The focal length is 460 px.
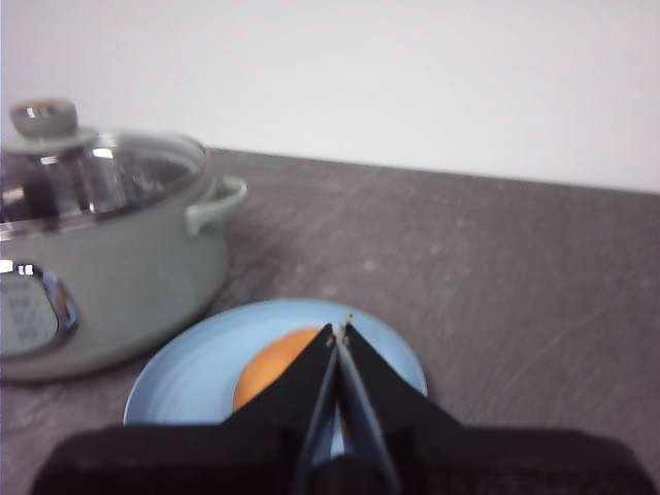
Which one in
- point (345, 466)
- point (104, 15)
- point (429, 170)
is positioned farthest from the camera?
point (104, 15)

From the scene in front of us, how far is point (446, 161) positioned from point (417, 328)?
1.445 feet

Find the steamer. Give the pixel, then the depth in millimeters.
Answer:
[98,268], 316 millimeters

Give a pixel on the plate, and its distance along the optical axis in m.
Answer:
(197, 372), 0.358 m

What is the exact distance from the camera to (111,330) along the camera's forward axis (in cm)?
33.6

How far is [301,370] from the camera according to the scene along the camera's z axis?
0.100 meters

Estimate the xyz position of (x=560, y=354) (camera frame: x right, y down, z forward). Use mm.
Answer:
(183, 89, 384)

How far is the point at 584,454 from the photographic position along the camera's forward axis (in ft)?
0.180

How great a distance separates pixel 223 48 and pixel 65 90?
39.7 cm

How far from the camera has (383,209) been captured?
651 mm

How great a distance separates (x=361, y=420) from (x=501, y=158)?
28.70 inches

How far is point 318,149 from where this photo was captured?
2.804ft

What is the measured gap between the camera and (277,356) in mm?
300

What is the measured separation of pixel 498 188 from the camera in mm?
712

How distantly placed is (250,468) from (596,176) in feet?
2.585

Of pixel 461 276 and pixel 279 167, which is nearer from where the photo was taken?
pixel 461 276

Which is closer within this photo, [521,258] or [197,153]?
[197,153]

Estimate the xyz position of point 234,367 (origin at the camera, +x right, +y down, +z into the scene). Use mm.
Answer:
(-81, 95, 364)

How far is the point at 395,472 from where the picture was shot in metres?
0.069

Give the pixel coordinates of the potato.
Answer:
(270,381)
